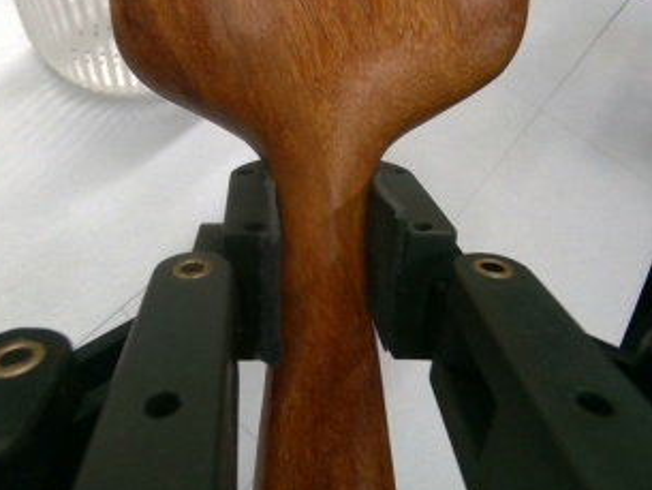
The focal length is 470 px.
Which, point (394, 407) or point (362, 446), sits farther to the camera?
point (394, 407)

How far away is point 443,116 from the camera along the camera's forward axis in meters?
0.322

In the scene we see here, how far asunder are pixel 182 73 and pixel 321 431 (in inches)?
2.86

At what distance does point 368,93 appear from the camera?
9.3cm

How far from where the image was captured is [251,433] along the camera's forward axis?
0.192 m

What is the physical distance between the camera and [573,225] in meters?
0.301

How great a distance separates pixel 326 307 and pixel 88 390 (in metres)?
0.044

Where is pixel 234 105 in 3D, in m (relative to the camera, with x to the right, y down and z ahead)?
(-0.019, -0.028, 0.091)

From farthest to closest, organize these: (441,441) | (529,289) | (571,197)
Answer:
(571,197) → (441,441) → (529,289)

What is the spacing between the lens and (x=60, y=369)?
58mm

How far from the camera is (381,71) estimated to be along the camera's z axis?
9.2 centimetres

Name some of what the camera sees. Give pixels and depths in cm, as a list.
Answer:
- basket (73,41): 22.2 cm
- hairbrush (319,116): 9.2 cm

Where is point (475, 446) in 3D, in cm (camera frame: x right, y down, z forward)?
(2.2, 3.0, 7.2)

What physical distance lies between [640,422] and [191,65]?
87 millimetres

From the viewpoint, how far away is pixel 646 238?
1.023 feet

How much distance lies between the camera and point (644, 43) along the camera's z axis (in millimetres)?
438

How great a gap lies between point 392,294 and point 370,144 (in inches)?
1.25
